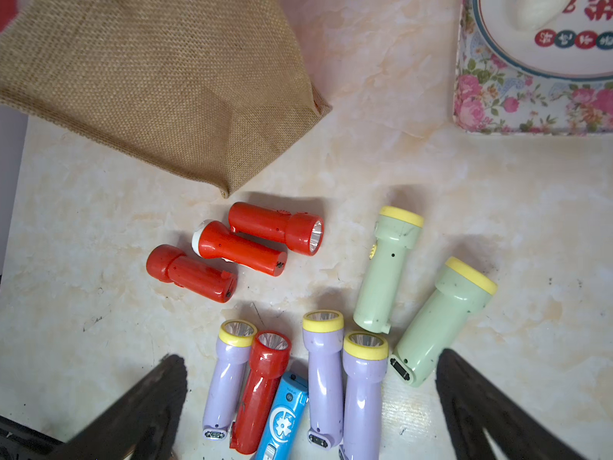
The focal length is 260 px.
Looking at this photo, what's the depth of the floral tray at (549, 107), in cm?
25.8 cm
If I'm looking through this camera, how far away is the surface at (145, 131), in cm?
23.3 cm
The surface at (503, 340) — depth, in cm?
25.8 cm
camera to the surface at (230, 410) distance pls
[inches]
12.5 in
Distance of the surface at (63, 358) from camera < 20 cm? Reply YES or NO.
NO
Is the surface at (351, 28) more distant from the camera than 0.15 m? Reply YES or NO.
YES
